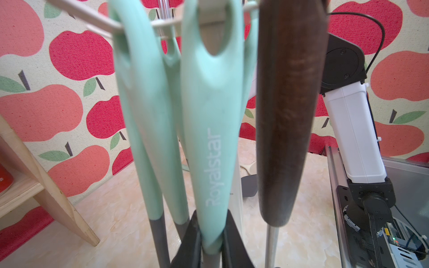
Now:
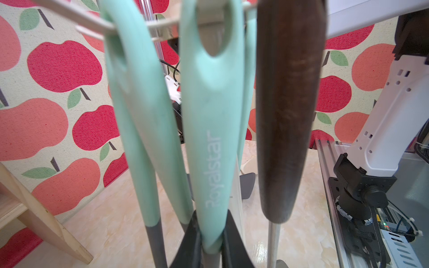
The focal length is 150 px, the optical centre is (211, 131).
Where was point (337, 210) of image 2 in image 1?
[344, 219]
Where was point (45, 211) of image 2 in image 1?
[59, 192]
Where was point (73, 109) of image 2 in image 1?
[88, 97]
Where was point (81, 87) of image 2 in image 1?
[97, 76]
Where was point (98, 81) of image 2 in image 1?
[113, 72]
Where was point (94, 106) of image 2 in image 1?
[107, 96]
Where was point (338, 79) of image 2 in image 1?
hidden
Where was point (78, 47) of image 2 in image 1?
[96, 37]
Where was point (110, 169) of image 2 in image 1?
[119, 158]
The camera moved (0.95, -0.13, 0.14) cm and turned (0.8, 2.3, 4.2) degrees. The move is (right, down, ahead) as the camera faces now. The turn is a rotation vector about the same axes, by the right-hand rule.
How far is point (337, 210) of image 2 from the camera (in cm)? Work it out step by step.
In image 1: (344, 219)
Lens distortion: small, but non-square pixels can throw off triangulation
Depth ≈ 37.8 cm
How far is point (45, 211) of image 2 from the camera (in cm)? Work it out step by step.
In image 1: (59, 192)
Lens distortion: small, but non-square pixels can throw off triangulation
Depth ≈ 27.9 cm
